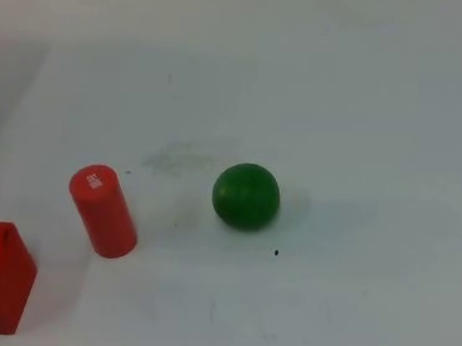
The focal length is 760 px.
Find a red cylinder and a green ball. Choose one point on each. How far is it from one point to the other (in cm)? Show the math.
Red cylinder: pixel (94, 185), depth ≈ 45.5 cm
Green ball: pixel (246, 189), depth ≈ 48.2 cm
Offset in the image plane ≈ 8.9 cm
Depth offset = 48.2 − 45.5 = 2.7 cm
Distance = √(offset in the image plane² + depth offset²) = √(8.9² + 2.7²) = 9.3 cm
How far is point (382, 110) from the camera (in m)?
0.579
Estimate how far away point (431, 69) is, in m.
0.609
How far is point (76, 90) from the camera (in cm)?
60.7
